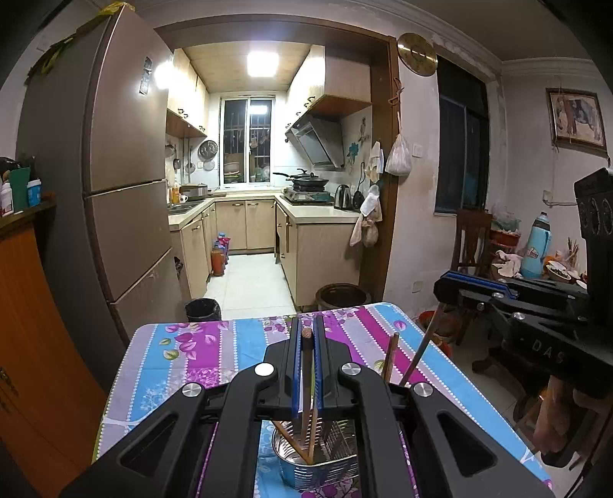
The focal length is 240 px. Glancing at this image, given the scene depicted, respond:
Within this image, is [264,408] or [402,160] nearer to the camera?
[264,408]

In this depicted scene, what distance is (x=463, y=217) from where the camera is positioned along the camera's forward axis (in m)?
1.550

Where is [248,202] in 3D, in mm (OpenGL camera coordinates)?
(-718, 733, -2866)

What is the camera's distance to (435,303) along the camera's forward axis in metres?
1.845

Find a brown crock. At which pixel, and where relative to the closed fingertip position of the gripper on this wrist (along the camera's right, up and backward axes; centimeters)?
[341,295], offset (27.1, -22.4, -161.5)

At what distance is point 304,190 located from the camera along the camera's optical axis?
2.151 m

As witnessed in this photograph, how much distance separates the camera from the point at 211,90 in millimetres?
2446

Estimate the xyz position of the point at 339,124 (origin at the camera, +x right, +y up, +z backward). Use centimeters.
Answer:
(32.9, 131.3, -198.6)

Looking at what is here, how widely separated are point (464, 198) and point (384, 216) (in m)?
0.912

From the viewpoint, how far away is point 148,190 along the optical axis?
2.596ft

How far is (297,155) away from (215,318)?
255.0 cm

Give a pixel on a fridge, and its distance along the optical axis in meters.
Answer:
(114, 184), 0.550 meters

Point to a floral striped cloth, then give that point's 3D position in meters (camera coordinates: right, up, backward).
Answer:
[190,352], at (-0.266, -0.212, -0.475)

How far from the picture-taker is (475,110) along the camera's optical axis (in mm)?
1355

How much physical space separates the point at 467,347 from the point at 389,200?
50.18 inches

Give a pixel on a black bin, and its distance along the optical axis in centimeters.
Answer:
[203, 308], 152.8 centimeters

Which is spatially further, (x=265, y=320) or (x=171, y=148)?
(x=171, y=148)

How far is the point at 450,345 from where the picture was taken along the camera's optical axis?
57.82 inches

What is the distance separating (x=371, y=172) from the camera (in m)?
1.420

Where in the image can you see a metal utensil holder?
(317,463)

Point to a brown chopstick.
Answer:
[305,383]

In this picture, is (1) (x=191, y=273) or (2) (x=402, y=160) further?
(1) (x=191, y=273)

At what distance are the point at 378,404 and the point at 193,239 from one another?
6.300 feet
